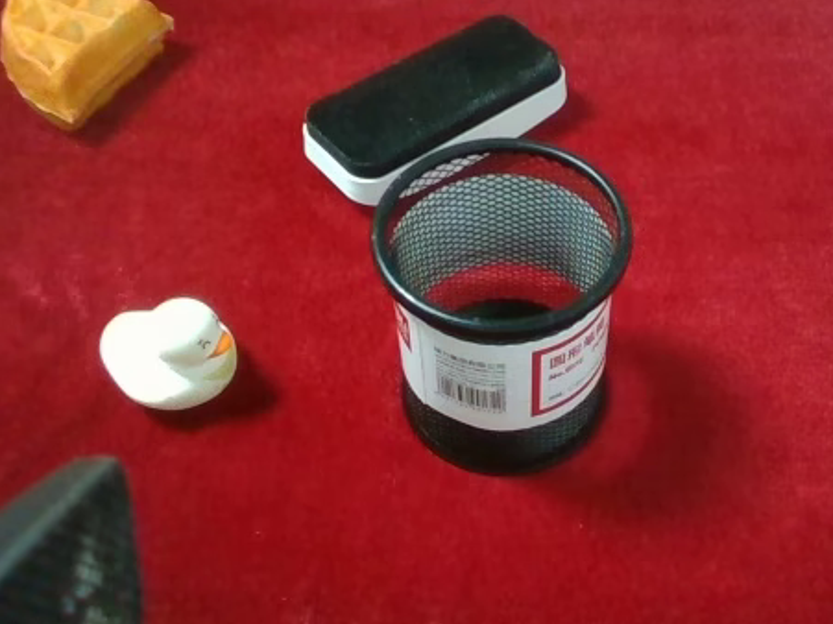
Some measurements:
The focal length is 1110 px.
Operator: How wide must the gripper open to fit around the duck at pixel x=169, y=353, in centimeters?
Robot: 4.9 cm
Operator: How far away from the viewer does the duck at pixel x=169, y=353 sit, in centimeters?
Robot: 42.3 cm
